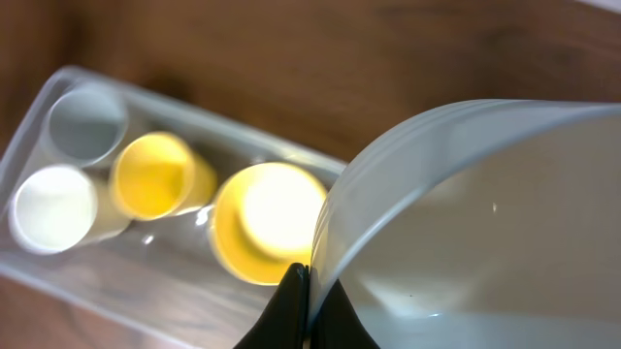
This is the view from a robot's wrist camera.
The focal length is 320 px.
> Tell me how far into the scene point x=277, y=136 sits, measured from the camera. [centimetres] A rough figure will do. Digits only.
37
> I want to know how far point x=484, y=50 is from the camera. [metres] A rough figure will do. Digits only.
0.38
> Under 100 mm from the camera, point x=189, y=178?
no
